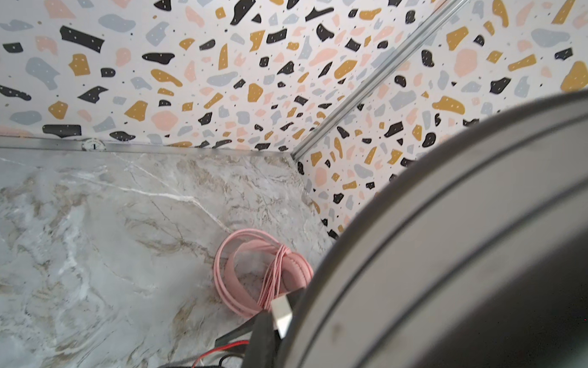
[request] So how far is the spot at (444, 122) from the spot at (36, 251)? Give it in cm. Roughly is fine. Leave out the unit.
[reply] 86
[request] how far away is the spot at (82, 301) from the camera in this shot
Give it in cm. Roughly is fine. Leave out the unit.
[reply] 42
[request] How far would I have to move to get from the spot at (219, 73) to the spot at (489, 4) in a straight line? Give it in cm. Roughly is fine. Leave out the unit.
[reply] 64
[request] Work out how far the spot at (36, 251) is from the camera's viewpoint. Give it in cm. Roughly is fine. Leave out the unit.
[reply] 41
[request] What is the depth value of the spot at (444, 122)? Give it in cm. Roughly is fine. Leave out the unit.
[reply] 74
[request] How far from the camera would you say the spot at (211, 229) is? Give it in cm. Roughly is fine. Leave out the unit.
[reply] 62
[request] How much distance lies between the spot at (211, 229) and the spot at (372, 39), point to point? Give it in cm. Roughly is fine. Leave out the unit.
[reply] 57
